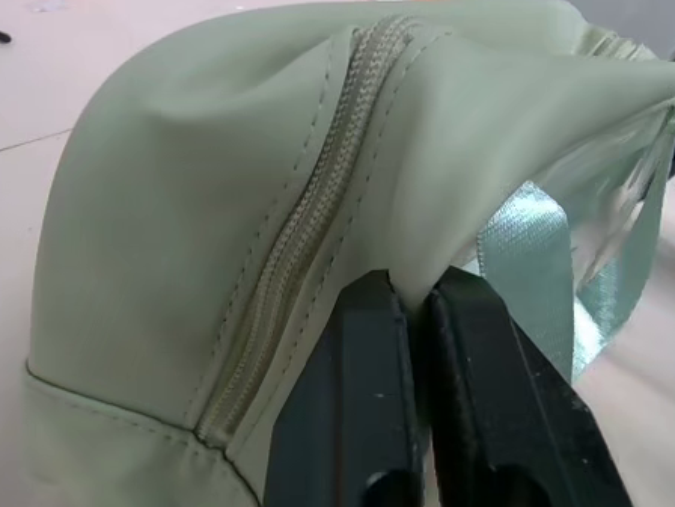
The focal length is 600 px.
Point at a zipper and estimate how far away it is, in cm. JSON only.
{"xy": [381, 43], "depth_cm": 10.5}
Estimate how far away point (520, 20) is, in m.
0.166
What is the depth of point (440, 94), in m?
0.098
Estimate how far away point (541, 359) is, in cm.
6.9
